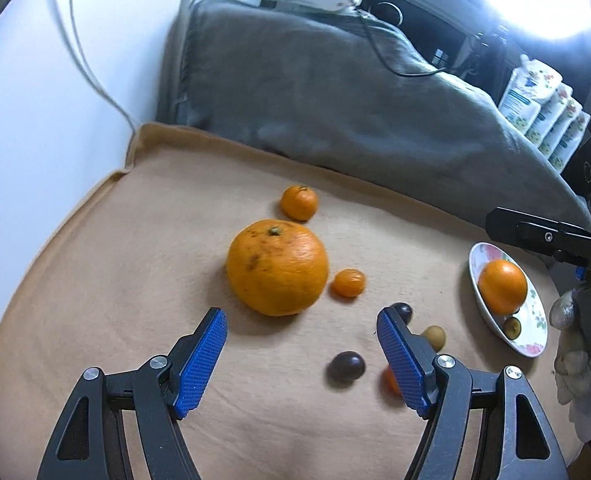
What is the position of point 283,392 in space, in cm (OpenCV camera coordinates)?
(-0.9, 9.8, 14.2)

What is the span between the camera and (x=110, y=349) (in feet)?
0.40

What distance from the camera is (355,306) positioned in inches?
8.09

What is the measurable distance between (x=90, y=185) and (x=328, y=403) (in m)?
0.28

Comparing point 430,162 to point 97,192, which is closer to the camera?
point 97,192

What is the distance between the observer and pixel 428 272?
0.26 metres

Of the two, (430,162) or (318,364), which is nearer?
(318,364)

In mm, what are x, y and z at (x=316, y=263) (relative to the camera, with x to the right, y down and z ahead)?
(14, 15, 166)

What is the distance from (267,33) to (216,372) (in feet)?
1.06

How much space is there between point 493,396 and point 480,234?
1.222 feet

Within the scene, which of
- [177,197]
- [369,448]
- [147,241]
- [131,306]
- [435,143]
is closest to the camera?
[369,448]

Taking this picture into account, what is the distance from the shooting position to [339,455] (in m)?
0.12

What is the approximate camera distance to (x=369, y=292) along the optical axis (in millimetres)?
218

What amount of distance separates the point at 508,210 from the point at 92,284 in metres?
0.28

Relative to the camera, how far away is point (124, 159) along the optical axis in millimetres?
236

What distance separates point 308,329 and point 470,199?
0.971ft

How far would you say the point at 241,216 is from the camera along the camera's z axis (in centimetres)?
23.8

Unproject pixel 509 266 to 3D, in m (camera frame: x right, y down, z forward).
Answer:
(0.241, 0.029, 0.208)

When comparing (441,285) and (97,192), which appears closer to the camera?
(97,192)

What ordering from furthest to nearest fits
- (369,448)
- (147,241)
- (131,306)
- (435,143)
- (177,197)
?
(435,143) → (177,197) → (147,241) → (131,306) → (369,448)

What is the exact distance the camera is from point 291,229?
0.565ft

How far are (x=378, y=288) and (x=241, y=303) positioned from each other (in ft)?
0.41

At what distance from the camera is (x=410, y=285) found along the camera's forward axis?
23.6 cm
